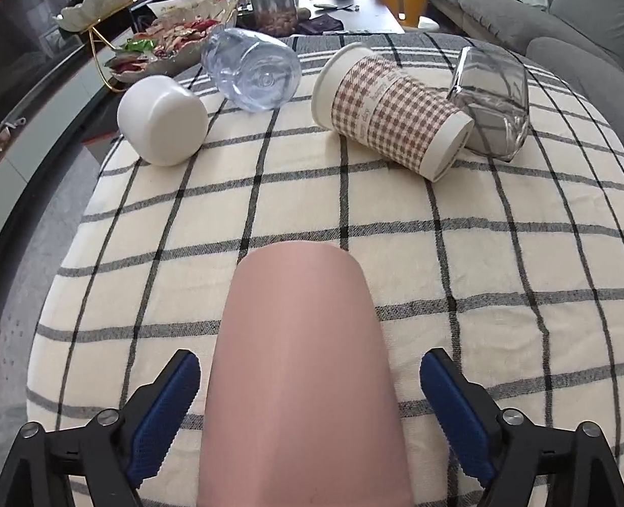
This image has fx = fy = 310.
(1) Find the depth of the white cup at (161, 119).
Solution: 19.5 cm.
(2) Depth estimate for the houndstooth paper cup at (391, 111), please.
Solution: 16.8 cm.
(3) Is point (142, 415) more remote from the camera than the pink cup at (300, 376)? Return a boolean.
Solution: False
(4) How far is the checked cloth at (533, 275) from where the picture was taken?
Solution: 15.3 cm.
(5) Work out which of point (364, 260) and point (158, 387) is closer to the camera.
Solution: Point (158, 387).
(6) Hey, which is nearer the camera, point (152, 225) or point (382, 321)?
Solution: Point (382, 321).
